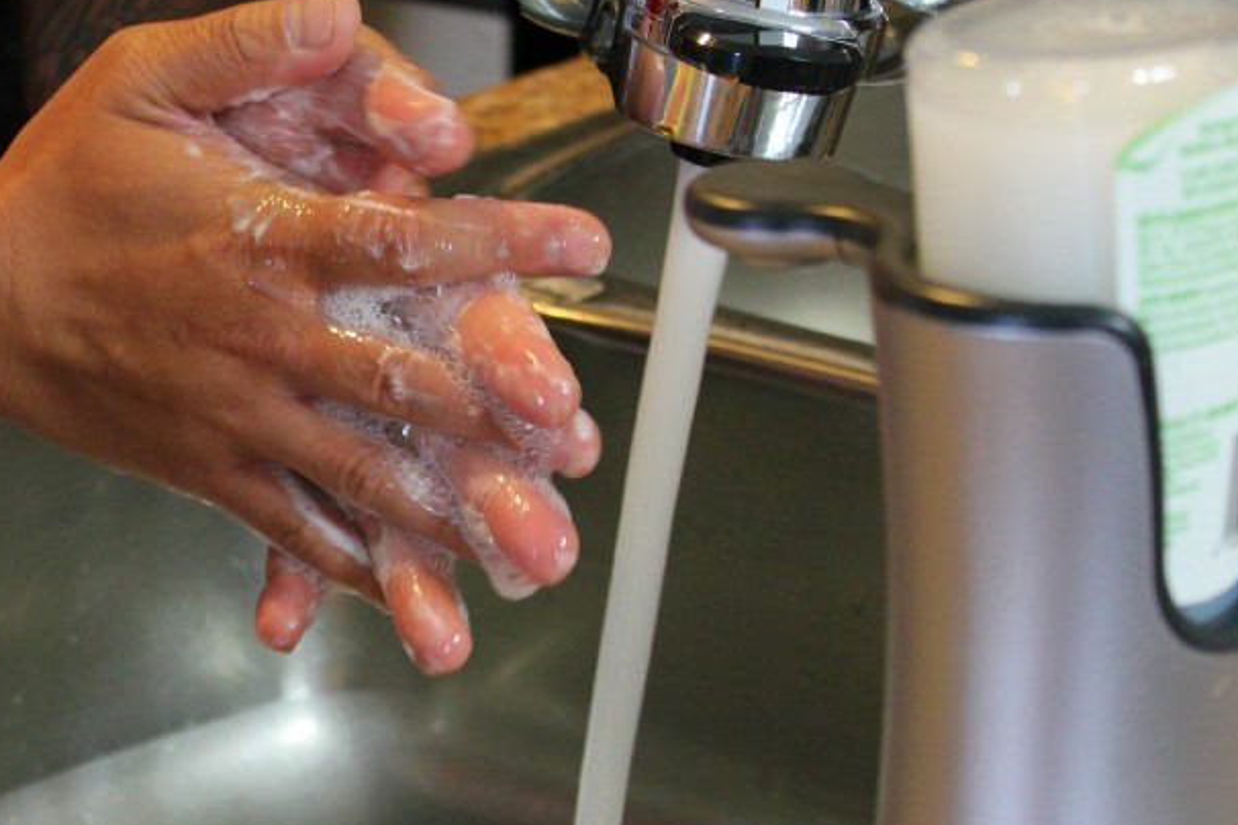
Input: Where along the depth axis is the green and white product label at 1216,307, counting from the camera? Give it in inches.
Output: I'd estimate 26.5 inches.
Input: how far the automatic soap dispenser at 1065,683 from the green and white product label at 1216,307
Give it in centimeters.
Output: 7.9 centimeters
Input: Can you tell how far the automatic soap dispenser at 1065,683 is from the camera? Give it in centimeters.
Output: About 70.2 centimeters.
